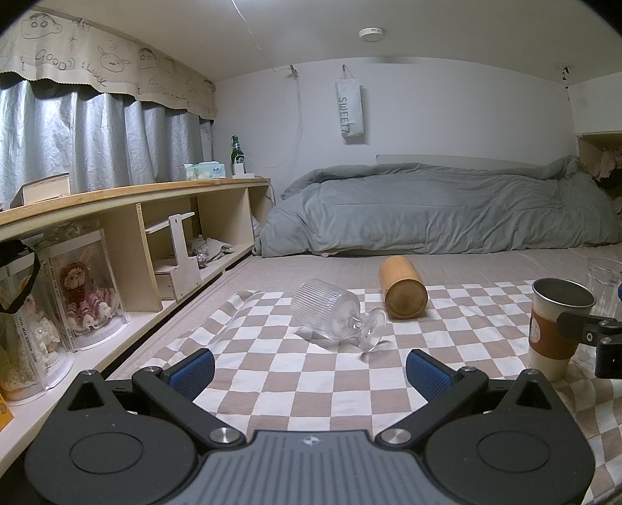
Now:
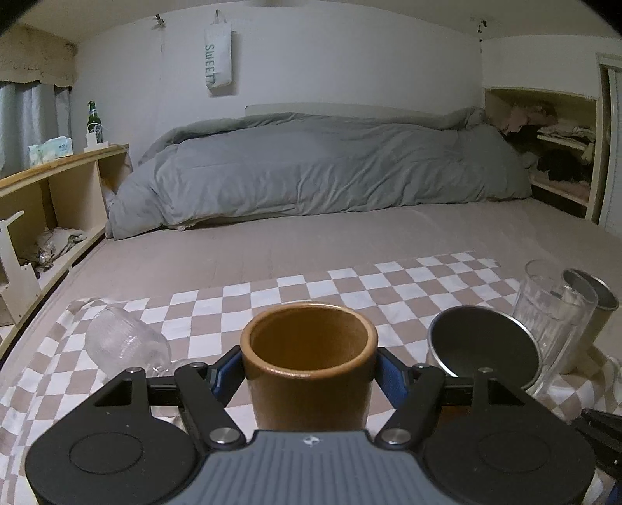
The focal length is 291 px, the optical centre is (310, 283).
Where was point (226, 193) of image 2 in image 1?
[367, 229]
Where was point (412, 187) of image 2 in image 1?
[520, 233]
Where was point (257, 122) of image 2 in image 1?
[387, 170]
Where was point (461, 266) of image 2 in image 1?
hidden
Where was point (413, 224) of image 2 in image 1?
[521, 264]
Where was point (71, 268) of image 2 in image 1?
[224, 272]
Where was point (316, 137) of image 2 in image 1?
[439, 186]
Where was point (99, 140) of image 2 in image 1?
[245, 171]
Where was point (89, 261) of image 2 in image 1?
[241, 269]
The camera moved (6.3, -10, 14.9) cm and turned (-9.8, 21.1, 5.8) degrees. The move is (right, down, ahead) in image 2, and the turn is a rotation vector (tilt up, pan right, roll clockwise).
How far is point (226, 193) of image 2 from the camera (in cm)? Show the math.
Same point in image 1: (367, 229)
Lens distortion: too large to triangulate
Depth by eye ≈ 89.2 cm
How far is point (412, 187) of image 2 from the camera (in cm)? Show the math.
Same point in image 1: (520, 233)
Lens distortion: too large to triangulate
Depth by eye ≈ 105.9 cm
